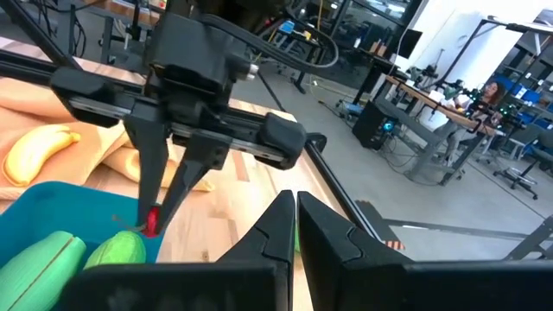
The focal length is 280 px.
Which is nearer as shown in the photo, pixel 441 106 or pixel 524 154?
pixel 441 106

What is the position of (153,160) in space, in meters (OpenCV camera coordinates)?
(-0.087, 0.005, 0.199)

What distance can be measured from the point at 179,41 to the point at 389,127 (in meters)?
3.505

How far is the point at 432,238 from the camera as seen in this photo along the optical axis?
231.1 centimetres

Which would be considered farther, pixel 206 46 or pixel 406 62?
pixel 406 62

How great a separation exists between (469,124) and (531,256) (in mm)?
1255

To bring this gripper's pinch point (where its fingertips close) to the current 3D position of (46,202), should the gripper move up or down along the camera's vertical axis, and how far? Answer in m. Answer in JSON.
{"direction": "down", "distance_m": 0.028}

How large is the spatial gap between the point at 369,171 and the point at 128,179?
282.4cm

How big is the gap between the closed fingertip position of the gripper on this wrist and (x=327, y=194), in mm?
471

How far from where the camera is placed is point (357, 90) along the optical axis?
5174 mm

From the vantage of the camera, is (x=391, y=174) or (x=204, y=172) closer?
(x=204, y=172)

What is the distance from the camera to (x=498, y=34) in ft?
12.028

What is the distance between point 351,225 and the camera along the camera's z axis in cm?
7.7

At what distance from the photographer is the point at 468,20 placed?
3776 millimetres

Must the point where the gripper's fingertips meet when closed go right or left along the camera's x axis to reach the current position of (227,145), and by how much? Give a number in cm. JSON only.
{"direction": "left", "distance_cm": 4.7}

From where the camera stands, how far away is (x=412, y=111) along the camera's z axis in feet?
11.811

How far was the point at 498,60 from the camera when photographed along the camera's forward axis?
370.9 centimetres

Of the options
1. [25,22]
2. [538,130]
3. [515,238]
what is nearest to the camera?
[25,22]

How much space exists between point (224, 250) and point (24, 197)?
0.210 m

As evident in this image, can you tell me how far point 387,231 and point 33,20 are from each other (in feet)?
7.361

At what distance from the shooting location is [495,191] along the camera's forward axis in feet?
13.228

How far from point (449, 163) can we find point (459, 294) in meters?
4.079

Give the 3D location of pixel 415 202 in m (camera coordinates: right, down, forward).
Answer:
(1.364, 0.479, 2.736)

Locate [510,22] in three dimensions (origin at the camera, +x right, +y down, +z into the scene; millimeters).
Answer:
(3080, -1725, 3657)

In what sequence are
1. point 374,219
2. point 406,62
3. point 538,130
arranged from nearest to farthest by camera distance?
point 374,219 → point 406,62 → point 538,130

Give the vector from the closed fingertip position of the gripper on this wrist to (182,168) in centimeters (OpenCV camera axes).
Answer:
(-7.8, -0.8, 9.6)

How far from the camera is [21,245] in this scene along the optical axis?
0.250m
